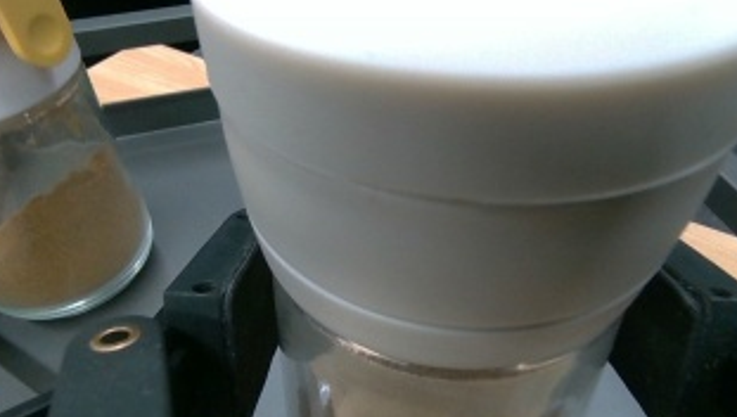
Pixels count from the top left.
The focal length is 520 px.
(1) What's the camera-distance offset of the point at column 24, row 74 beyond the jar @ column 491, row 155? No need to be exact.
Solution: 80 millimetres
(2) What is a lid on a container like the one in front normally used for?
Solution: It is used to close the container and keep its contents inside.
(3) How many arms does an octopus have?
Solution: Eight arms
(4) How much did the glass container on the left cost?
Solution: The photo can't tell me that.
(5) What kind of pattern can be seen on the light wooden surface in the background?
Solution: Wood grain
